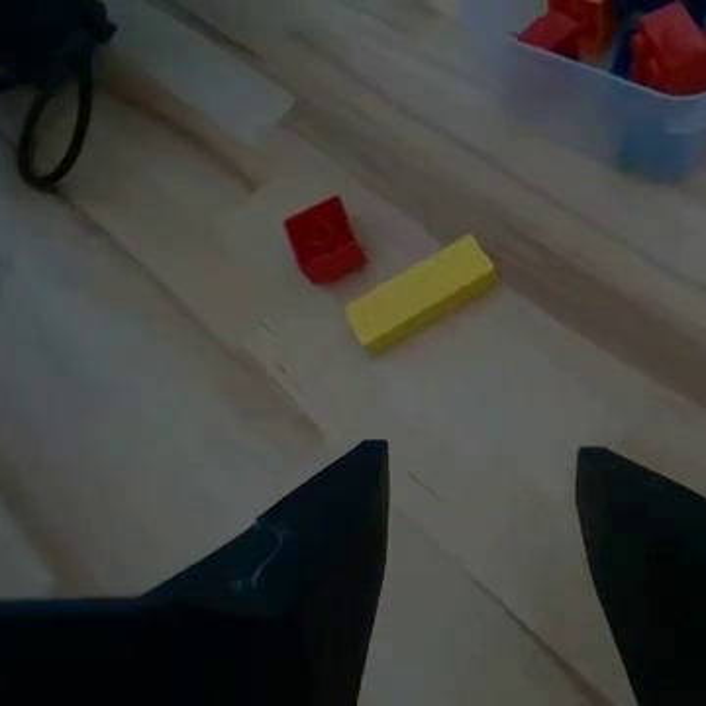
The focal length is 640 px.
lateral offset of the long yellow bar from the gripper fingers?

Left by 15 millimeters.

What lateral offset do the fingertips have to make up to be aligned with the small red cube?

Left by 64 millimeters.

How far is it, along the gripper's heading, from the fingertips to the small red cube?

220 millimeters.

